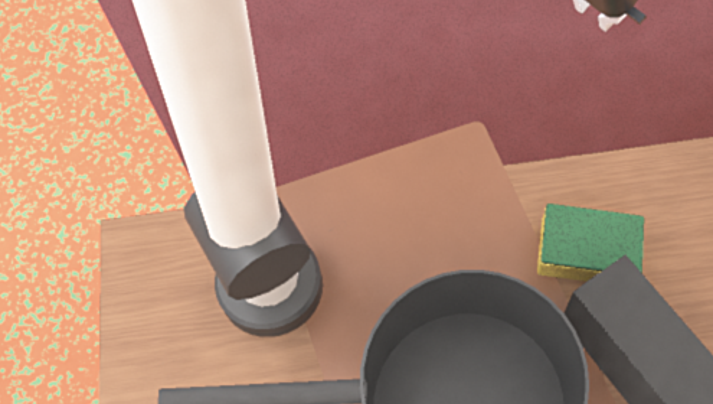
Tell me the distance from the viewpoint to the pot at pixel x=450, y=388. I need it in inches. No need to be exact.
approximately 34 inches
is the camera less than 70 inches away from the box at pixel x=647, y=351
yep
Depth order question: does the spot at pixel x=323, y=38 come after the spot at pixel x=481, y=342 going away from the camera?
yep
The spot at pixel x=622, y=313 vs the spot at pixel x=177, y=98, which is nearer the lens?
the spot at pixel x=177, y=98
Say the depth of the sponge at pixel x=586, y=241. I need it in inches. No need to be exact.
approximately 35 inches
